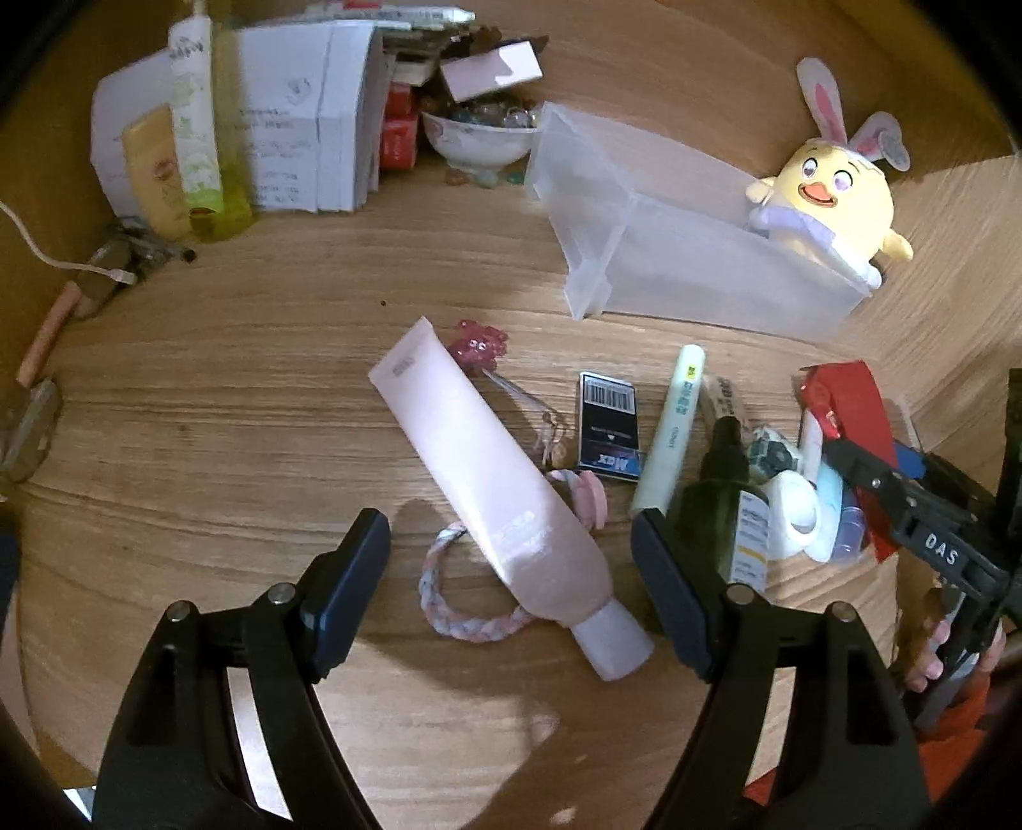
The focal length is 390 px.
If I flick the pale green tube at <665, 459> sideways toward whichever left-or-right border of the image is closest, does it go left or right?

Right.

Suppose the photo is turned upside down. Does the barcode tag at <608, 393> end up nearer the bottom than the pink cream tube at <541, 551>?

Yes.

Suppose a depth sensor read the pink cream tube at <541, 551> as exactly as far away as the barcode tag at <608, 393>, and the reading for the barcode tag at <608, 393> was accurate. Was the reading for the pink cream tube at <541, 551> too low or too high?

Too high.

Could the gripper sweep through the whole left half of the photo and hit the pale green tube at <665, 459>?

No.

